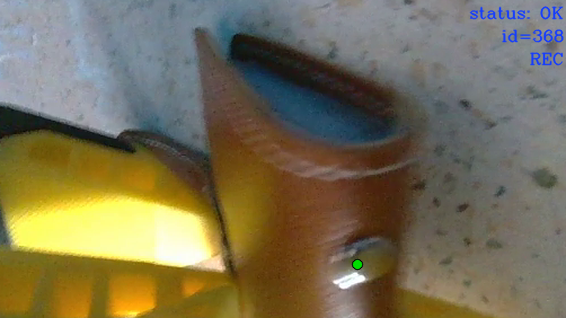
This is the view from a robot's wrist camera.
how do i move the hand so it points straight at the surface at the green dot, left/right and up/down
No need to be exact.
The move is 1 centimeter to the right and 2 centimeters up.
